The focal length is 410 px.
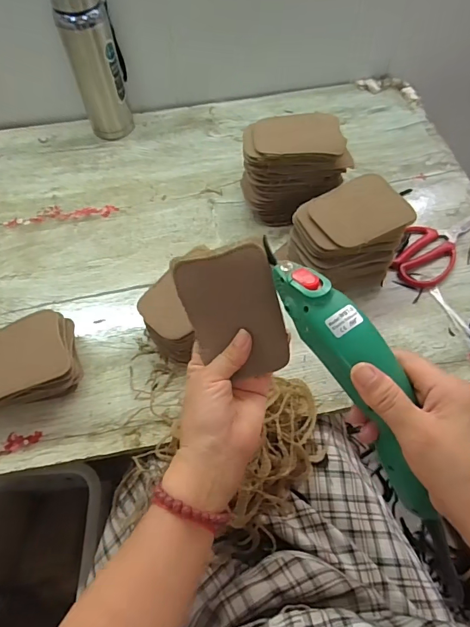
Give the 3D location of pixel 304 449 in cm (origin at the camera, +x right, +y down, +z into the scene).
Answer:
(7.8, 15.3, 46.6)

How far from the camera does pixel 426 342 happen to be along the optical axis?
1.726 ft

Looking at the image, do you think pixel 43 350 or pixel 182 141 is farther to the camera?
pixel 182 141

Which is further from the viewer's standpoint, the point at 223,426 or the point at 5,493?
the point at 5,493

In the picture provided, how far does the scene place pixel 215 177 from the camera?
27.05 inches

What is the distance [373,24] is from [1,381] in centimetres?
91.5

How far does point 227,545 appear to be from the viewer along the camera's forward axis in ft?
1.444

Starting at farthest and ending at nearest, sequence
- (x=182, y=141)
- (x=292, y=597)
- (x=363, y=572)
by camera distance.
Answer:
(x=182, y=141), (x=363, y=572), (x=292, y=597)

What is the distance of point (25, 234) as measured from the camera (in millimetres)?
628

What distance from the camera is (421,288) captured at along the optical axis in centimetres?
56.4

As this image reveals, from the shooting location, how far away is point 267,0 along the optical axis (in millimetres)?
782

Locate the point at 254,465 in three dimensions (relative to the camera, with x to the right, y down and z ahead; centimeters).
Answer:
(2.1, 15.9, 43.2)

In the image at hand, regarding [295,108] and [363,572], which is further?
[295,108]

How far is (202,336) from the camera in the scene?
37.4 centimetres

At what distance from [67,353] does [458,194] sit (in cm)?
61.9

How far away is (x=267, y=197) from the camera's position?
0.597 metres

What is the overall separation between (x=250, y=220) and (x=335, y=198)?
0.167 meters

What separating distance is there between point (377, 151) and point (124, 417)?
587 millimetres

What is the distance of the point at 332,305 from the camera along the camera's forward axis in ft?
0.956

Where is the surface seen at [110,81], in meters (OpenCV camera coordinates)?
(-0.199, -0.370, 0.661)

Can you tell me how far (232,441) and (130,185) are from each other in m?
0.497

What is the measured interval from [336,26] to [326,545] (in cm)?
91.5

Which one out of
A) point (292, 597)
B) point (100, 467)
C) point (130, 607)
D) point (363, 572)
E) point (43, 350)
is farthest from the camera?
point (100, 467)
